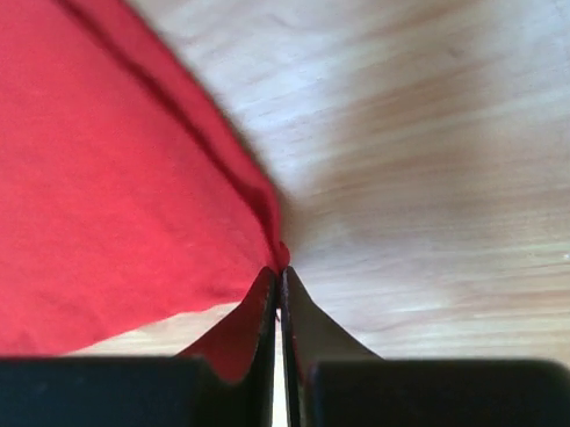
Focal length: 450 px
**Question:** Which is closer to where the photo was taken from, the surface at (113, 247) or the surface at (301, 145)?
**Answer:** The surface at (301, 145)

**Question:** distance camera the surface at (568, 48)
**Answer:** About 95 mm

**Question:** checking depth order, the surface at (294, 326) or the surface at (513, 198) nearer the camera?
**Answer:** The surface at (294, 326)

**Question:** Along the viewing direction, how far away is the surface at (563, 113)?
**Answer:** About 102 mm

**Question:** Need depth of the surface at (309, 87) from the camera.
**Answer:** About 117 mm

**Question:** Report the point-to-point distance between the surface at (294, 326) and the surface at (301, 145).
**Answer:** About 55 mm

